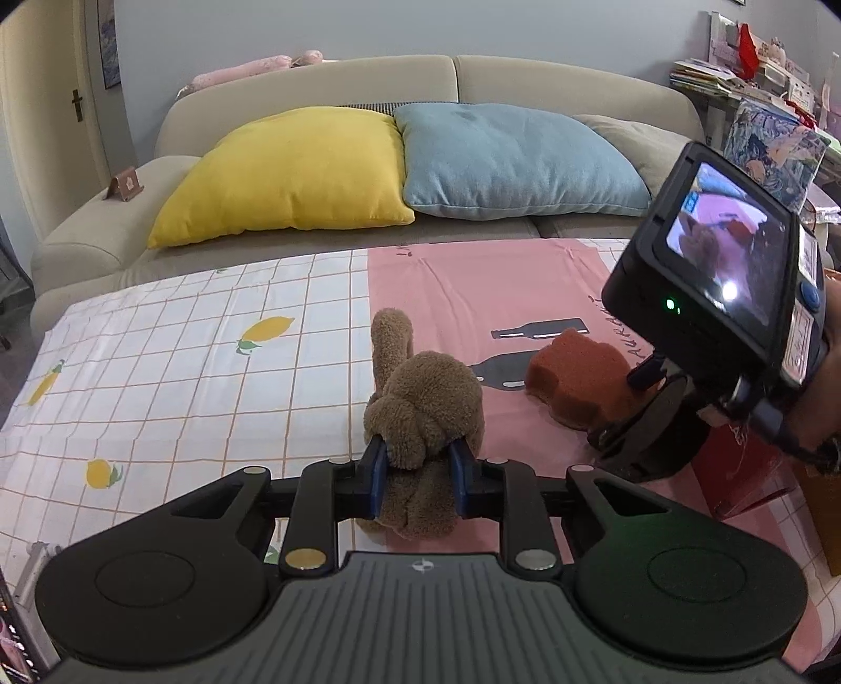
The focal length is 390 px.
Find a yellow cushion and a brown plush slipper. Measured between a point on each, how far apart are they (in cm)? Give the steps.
Yellow cushion: pixel (295, 169), depth ≈ 50.5 cm
Brown plush slipper: pixel (421, 405), depth ≈ 12.8 cm
Gap in the image plane ≈ 33.9 cm
Depth gap = 50.5 − 12.8 = 37.7 cm
Total distance = √(gap in the image plane² + depth gap²) = √(33.9² + 37.7²) = 50.7 cm
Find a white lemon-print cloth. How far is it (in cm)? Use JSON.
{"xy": [158, 369], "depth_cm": 34.0}
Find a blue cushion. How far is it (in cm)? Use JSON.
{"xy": [515, 158], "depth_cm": 52.4}
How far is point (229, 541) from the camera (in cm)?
6.0
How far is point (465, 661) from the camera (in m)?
0.04
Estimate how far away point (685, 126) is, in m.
1.05
